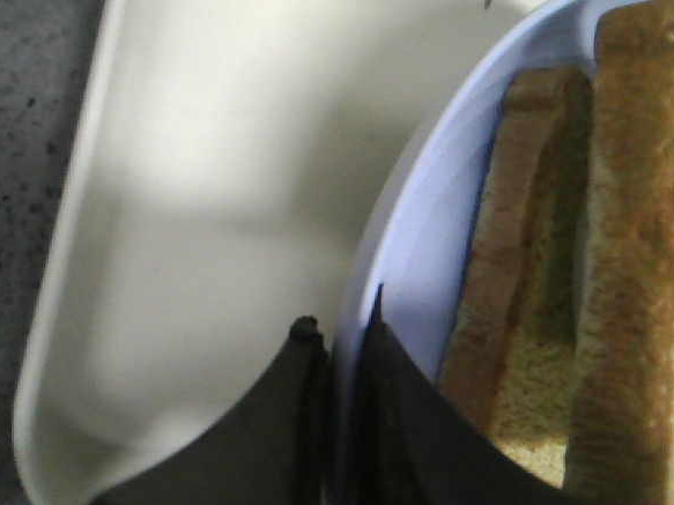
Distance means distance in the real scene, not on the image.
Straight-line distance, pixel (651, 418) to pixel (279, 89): 12.5cm.
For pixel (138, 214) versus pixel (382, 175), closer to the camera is pixel (138, 214).
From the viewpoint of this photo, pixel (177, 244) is 14.8cm away.
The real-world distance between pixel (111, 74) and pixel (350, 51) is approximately 8.2cm.
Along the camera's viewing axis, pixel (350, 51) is 18.5cm out.
